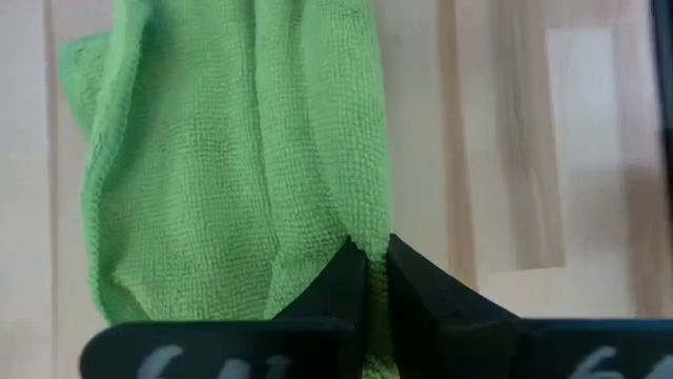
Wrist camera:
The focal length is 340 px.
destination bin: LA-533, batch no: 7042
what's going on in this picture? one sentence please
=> a black gripper is pinching a green cloth over a pale wooden surface.
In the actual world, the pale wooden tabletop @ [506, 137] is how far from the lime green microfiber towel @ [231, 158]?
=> 11.7 cm
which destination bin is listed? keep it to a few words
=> LA-533
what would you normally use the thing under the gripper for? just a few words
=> wiping and drying things
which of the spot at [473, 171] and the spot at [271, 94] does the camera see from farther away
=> The spot at [473, 171]
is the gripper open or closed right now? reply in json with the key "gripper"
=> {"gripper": "closed"}
